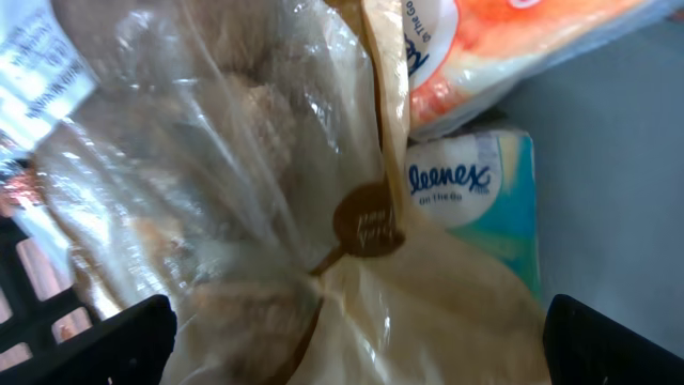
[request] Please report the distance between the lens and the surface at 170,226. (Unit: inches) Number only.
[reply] 4.0
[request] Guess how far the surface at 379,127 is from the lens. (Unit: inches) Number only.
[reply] 3.6
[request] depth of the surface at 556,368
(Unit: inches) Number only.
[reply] 3.3
